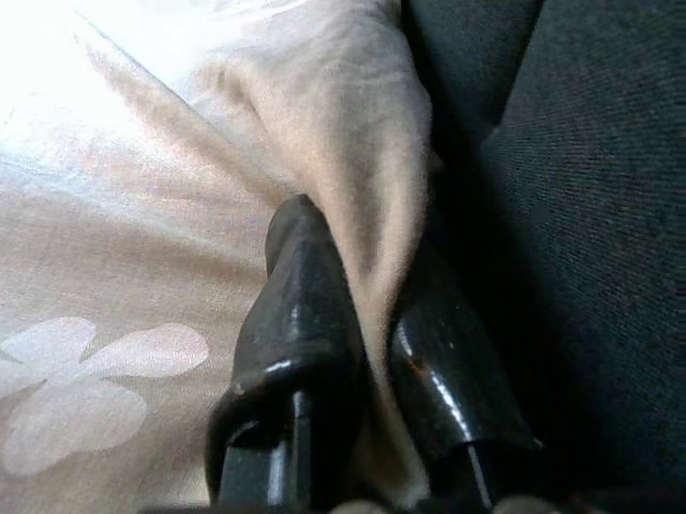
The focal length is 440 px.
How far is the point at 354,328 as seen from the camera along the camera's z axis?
5.8cm

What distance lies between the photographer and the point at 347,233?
6.3 cm

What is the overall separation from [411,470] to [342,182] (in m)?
0.044

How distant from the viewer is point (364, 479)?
2.39 inches

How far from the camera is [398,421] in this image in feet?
0.193

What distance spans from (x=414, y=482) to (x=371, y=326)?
0.023 m

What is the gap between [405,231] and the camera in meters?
0.064

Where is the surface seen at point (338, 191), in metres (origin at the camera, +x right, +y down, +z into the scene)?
(0.000, -0.010, 0.068)

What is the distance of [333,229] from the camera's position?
6.4cm

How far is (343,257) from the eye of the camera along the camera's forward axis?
0.062 metres

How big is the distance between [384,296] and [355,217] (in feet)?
0.043

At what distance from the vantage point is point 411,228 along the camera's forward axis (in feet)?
0.212

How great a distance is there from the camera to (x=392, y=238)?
6.3cm

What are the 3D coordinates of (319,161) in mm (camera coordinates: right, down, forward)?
(-3, -16, 74)

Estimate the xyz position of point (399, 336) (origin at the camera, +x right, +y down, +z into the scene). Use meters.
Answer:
(0.008, 0.011, 0.057)
